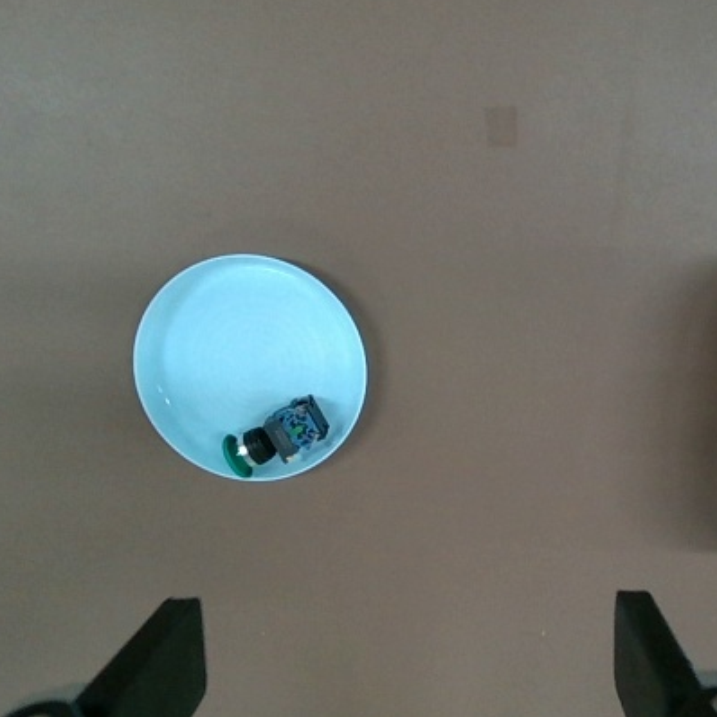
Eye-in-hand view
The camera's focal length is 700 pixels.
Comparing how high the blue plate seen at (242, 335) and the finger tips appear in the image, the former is higher.
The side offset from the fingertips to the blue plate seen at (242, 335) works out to 0.164 meters to the left.
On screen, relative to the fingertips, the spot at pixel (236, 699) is lower.
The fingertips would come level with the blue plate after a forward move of 0.403 meters.
